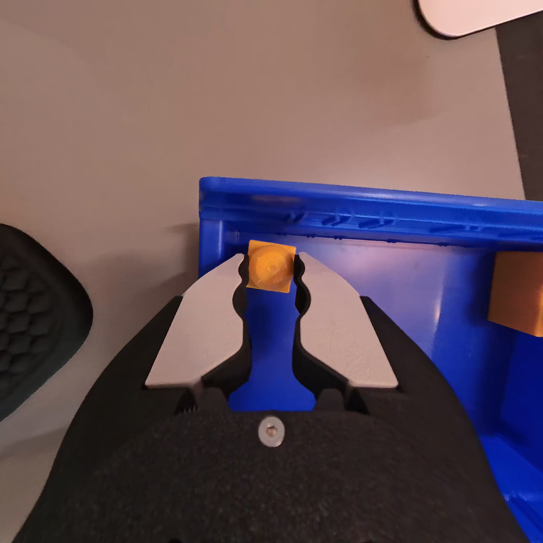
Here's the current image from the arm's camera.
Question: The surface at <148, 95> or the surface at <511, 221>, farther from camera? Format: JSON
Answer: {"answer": "surface at <148, 95>"}

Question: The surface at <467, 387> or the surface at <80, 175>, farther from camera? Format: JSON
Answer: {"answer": "surface at <467, 387>"}

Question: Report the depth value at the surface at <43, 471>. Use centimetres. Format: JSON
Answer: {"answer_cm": 20.7}

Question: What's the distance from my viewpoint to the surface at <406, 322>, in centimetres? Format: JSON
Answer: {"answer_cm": 20.5}

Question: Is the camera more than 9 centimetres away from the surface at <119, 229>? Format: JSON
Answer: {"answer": true}

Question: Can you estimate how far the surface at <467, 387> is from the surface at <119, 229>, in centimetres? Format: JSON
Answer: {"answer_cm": 34.3}

